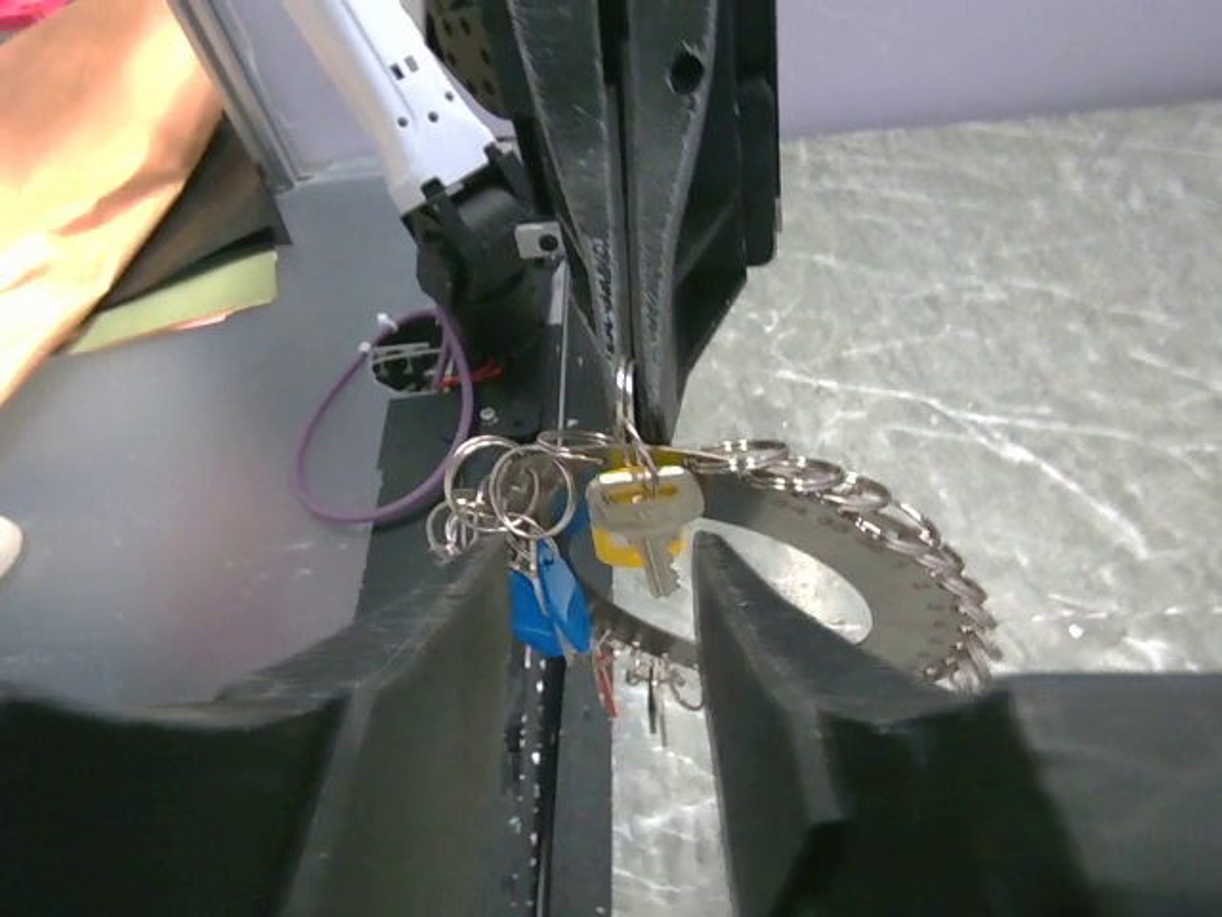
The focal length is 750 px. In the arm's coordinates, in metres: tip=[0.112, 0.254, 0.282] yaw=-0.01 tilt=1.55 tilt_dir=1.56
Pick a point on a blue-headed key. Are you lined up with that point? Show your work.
Blue-headed key: pixel (548, 602)
Where the gripper would land if it went straight down: (673, 844)
Gap right in the picture ≈ -0.019 m
Gap up in the picture ≈ 0.011 m
Picture right, in the arm's axes = (cos(yaw), sin(yaw)) = (cos(-0.01), sin(-0.01)) = (1.000, -0.010)
Picture up, in the arm's axes = (-sin(yaw), cos(yaw)) = (0.010, 1.000)
Move = gap right · picture right + gap up · picture up = -0.019 · (1.000, -0.010) + 0.011 · (0.010, 1.000) = (-0.019, 0.011) m
New position = tip + move = (0.112, 0.254) + (-0.019, 0.011) = (0.093, 0.265) m
Distance to move = √((-0.019)² + 0.011²) = 0.022 m
Lined up (within 0.02 m)? 0.022 ≥ 0.02, so no
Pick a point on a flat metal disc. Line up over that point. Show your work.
Flat metal disc: pixel (841, 545)
Where the gripper would land if it went straight down: (673, 844)
Gap right in the picture ≈ 0.053 m
Gap up in the picture ≈ 0.016 m
Picture right, in the arm's axes = (cos(yaw), sin(yaw)) = (cos(-0.01), sin(-0.01)) = (1.000, -0.010)
Picture up, in the arm's axes = (-sin(yaw), cos(yaw)) = (0.010, 1.000)
Move = gap right · picture right + gap up · picture up = 0.053 · (1.000, -0.010) + 0.016 · (0.010, 1.000) = (0.053, 0.015) m
New position = tip + move = (0.112, 0.254) + (0.053, 0.015) = (0.165, 0.269) m
Distance to move = √(0.053² + 0.015²) = 0.055 m
Lined up already (within 0.02 m)? 0.055 ≥ 0.02, so no
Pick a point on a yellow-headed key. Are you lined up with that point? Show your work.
Yellow-headed key: pixel (648, 518)
Where the gripper would land if it went straight down: (673, 844)
Gap right in the picture ≈ 0.009 m, after correcting for the viewing angle (in raw pixels, the point is left of the landing spot)
Gap up in the picture ≈ 0.016 m
Picture right, in the arm's axes = (cos(yaw), sin(yaw)) = (cos(-0.01), sin(-0.01)) = (1.000, -0.010)
Picture up, in the arm's axes = (-sin(yaw), cos(yaw)) = (0.010, 1.000)
Move = gap right · picture right + gap up · picture up = 0.009 · (1.000, -0.010) + 0.016 · (0.010, 1.000) = (0.009, 0.016) m
New position = tip + move = (0.112, 0.254) + (0.009, 0.016) = (0.121, 0.270) m
Distance to move = √(0.009² + 0.016²) = 0.018 m
Lined up (within 0.02 m)? 0.018 < 0.02, so yes
